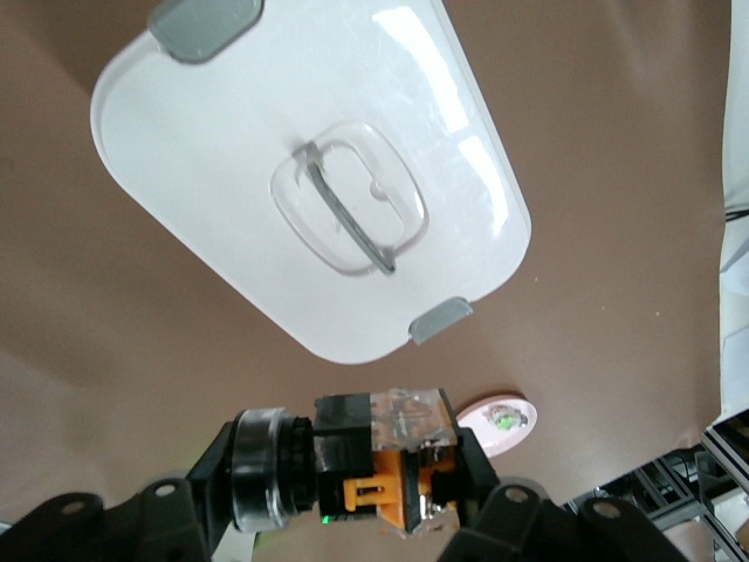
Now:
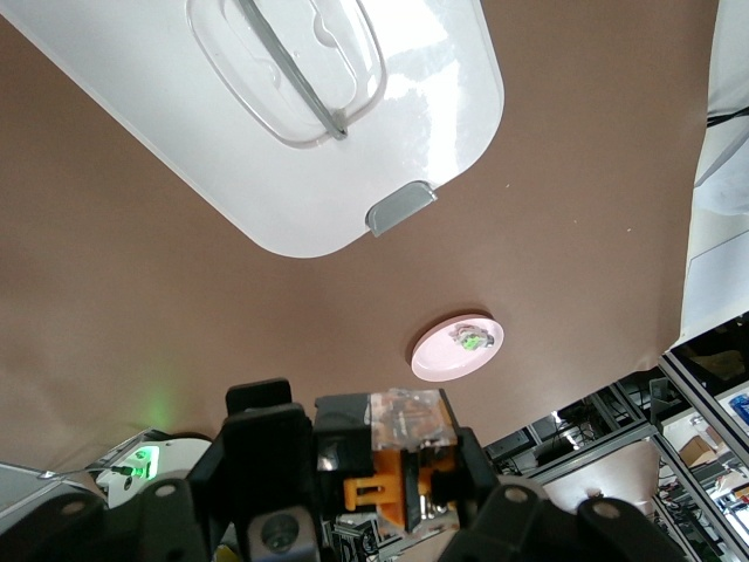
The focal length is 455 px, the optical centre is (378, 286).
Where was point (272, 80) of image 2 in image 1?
[333, 227]
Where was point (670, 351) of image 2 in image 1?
[712, 428]
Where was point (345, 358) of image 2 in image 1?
hidden
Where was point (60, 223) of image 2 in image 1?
[135, 323]
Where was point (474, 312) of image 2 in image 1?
[507, 392]
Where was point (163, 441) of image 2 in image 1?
hidden
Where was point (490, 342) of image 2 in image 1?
[524, 422]
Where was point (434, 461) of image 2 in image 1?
moved
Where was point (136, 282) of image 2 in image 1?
[194, 372]
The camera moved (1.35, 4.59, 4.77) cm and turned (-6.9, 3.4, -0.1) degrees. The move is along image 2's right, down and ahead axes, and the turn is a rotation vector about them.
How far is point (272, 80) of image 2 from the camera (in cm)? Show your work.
Same point in image 1: (333, 227)
Lens distortion: small
Without the rotation = (333, 227) rotated by (6.9, -3.4, 0.1) degrees = (304, 169)
Shift in y = 169 - 80 = 89 px
Pixels from centre = 169 - 286 = -117 px
Depth = (focal length * move down - pixels from centre * move ahead) / shift = (455 * 4.59 - (-117) * 4.77) / 89 = (2088.45 - (-558.09)) / 89 = 2646.54 / 89 = 29.7 cm
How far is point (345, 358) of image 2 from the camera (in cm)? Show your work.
Same point in image 1: hidden, so can't triangulate
Depth by eye ~ 78.4 cm
